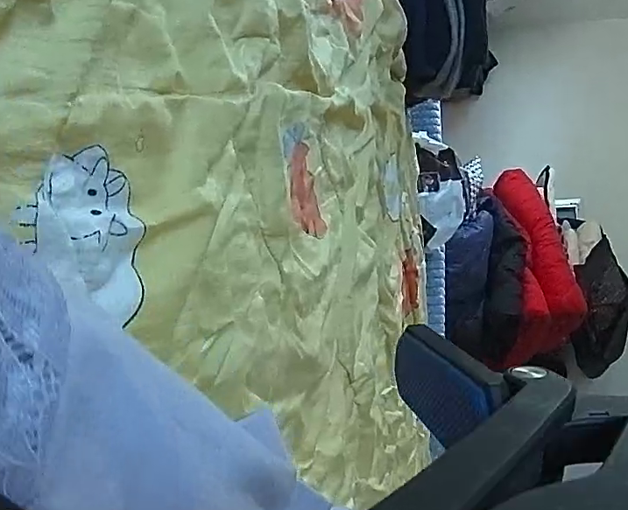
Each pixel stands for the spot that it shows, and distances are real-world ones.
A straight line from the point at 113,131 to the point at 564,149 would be 104.6 inches long.
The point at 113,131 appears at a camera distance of 7.9 inches.
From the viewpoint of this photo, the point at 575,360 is 78.6 inches away.
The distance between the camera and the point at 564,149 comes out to 101.6 inches.
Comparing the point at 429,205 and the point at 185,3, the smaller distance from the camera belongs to the point at 185,3.
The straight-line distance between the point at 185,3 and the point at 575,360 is 79.6 inches.
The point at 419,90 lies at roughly 30.2 inches from the camera.
